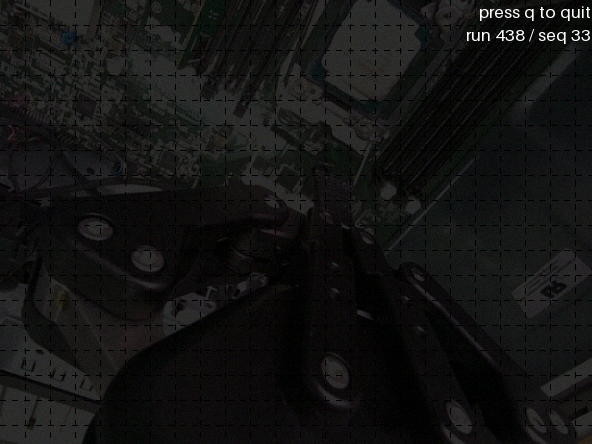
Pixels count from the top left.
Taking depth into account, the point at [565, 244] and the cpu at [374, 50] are 0.132 metres apart.
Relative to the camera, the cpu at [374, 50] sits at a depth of 0.197 metres.
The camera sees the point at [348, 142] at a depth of 0.219 metres.
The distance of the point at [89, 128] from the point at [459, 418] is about 0.251 metres.
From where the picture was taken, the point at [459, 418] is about 0.065 metres away.
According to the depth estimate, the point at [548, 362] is 0.130 metres from the camera.
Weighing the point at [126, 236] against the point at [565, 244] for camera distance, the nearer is the point at [126, 236].
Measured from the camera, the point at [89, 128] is 0.233 metres away.
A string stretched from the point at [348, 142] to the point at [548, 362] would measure 0.144 metres.
